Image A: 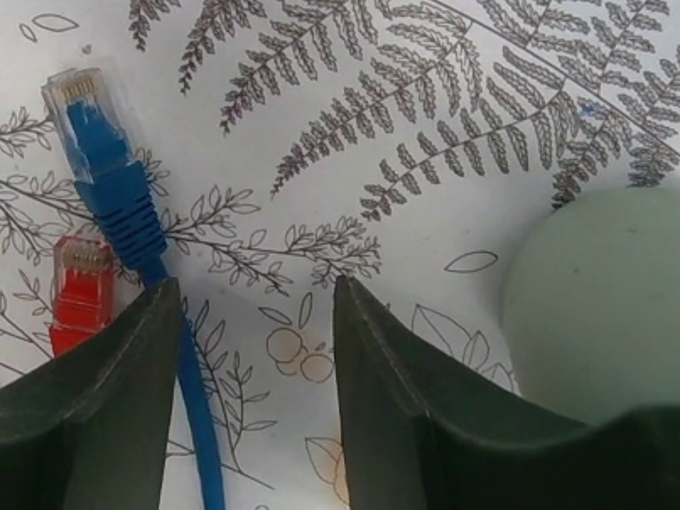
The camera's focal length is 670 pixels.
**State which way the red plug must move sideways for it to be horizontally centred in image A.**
right

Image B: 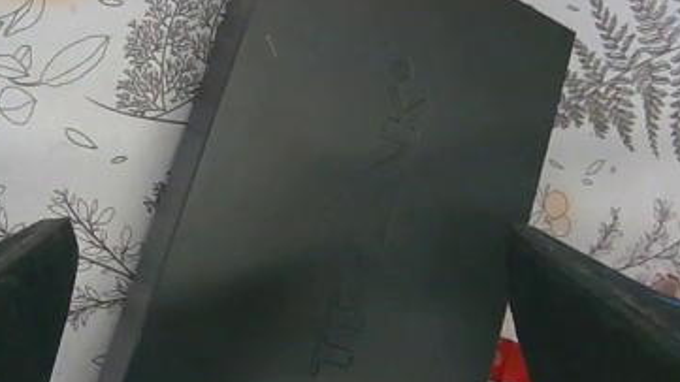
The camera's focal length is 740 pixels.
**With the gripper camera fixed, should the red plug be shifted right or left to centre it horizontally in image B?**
left

